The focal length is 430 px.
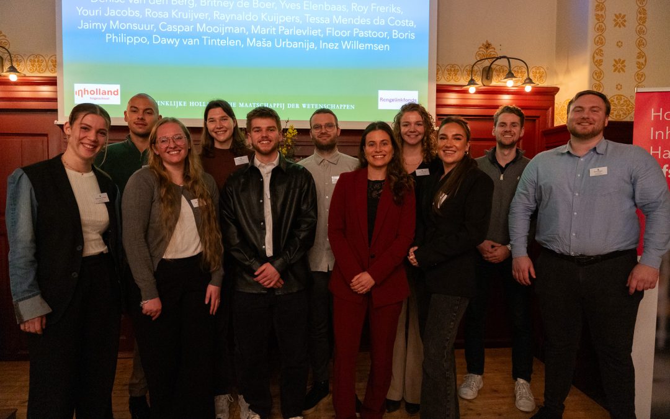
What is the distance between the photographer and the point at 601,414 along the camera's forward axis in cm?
267

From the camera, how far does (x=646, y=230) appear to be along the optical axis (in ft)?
7.30

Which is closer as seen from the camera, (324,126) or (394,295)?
(394,295)

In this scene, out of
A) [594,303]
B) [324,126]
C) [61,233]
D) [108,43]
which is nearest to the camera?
[61,233]

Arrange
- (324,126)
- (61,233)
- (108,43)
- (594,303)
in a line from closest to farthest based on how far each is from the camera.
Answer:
(61,233)
(594,303)
(324,126)
(108,43)

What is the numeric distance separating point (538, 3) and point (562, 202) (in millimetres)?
2604

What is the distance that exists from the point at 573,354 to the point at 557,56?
285 cm

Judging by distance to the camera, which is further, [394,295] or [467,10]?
[467,10]

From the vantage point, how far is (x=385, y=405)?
2586 mm

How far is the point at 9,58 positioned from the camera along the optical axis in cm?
354

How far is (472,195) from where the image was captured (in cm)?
218

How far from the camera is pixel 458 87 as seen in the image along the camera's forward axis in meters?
3.90

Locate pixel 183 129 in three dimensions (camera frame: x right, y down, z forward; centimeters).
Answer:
(-77, -41, 219)

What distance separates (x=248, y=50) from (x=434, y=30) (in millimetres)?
1626

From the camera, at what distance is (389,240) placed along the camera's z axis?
2289mm

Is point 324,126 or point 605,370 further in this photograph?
point 324,126

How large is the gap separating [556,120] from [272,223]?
3038 millimetres

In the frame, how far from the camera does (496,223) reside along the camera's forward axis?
295cm

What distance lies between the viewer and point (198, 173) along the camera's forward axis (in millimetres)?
2219

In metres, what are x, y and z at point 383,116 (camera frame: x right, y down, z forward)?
(0.43, -0.82, 3.79)

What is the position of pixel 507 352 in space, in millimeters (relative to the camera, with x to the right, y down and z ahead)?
(1498, 1247, 3729)

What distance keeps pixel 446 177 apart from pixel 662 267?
1.33 m

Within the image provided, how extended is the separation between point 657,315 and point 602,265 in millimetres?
571
